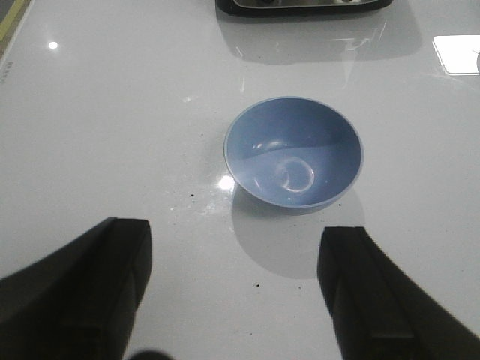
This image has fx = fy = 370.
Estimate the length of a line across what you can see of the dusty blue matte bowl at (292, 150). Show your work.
Physical size ≈ 13.4 cm
Edges: (228, 131), (358, 174)
Apparent size = √((358 − 228)² + (174 − 131)²) = 137 px
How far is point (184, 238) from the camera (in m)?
0.369
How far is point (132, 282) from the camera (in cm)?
9.3
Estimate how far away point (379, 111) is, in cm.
45.2
